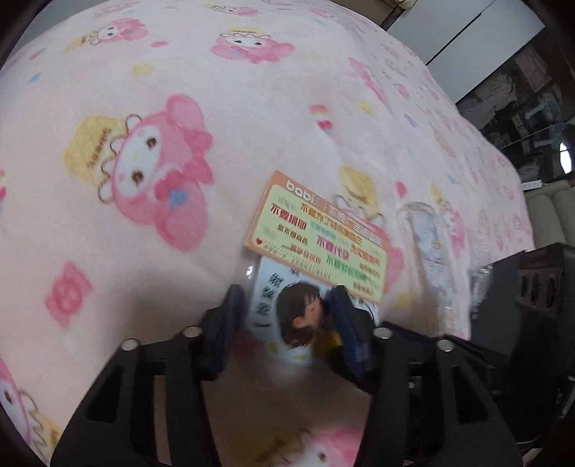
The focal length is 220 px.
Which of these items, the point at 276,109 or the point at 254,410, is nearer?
the point at 254,410

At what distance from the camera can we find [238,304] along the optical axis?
3.80 inches

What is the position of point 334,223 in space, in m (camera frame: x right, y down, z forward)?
(0.032, -0.008, 0.144)

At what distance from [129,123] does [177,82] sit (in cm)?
5.1

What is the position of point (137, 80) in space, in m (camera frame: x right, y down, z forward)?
(-0.109, -0.113, 0.104)

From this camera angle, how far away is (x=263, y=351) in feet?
0.331

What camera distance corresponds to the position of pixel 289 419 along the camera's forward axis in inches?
3.69

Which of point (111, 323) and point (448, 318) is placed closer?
point (111, 323)

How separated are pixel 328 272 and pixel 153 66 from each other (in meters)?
0.203

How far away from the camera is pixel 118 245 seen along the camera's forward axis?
8.2 cm

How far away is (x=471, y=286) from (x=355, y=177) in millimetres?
252

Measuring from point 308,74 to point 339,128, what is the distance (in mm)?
65

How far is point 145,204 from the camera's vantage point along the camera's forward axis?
0.093 metres

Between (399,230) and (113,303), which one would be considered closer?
(113,303)

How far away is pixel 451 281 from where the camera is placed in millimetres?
197

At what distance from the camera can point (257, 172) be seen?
127 millimetres

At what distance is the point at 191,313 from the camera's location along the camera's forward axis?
3.61 inches

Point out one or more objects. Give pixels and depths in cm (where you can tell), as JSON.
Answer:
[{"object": "crumpled clear wrapper", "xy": [477, 283]}, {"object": "black container box", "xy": [539, 298]}, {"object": "pink cartoon-print blanket", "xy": [179, 107], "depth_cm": 11.4}, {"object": "cartoon-girl sticker packet", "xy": [287, 309], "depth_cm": 11.0}, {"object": "phone case", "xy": [427, 240], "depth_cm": 19.0}]
